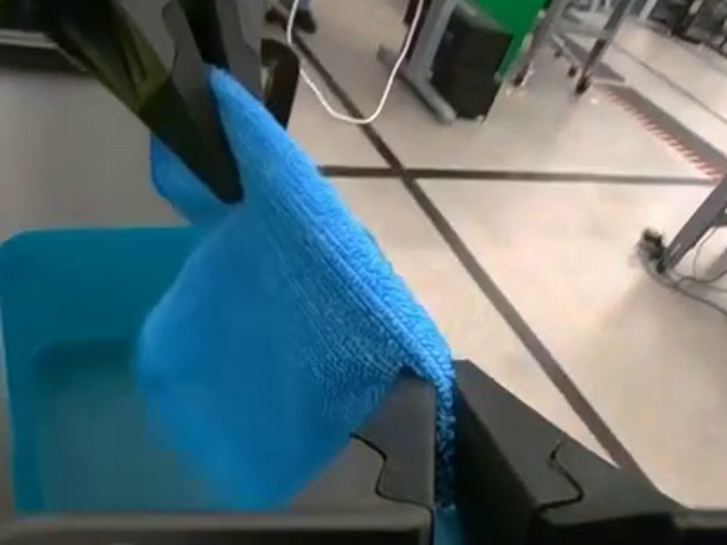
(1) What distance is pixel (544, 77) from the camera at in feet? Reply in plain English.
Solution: About 11.8 feet.
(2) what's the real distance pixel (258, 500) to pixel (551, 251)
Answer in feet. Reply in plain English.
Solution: My estimate is 7.0 feet.
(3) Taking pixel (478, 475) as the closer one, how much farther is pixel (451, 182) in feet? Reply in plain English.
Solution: 7.2 feet more distance.
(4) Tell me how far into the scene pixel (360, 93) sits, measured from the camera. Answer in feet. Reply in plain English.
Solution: That's 8.5 feet.
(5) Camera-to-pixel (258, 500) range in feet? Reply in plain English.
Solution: About 0.5 feet from the camera.
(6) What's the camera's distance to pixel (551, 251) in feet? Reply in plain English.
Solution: It's roughly 7.1 feet from the lens.
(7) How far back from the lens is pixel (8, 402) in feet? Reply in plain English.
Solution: The depth is 0.8 feet.
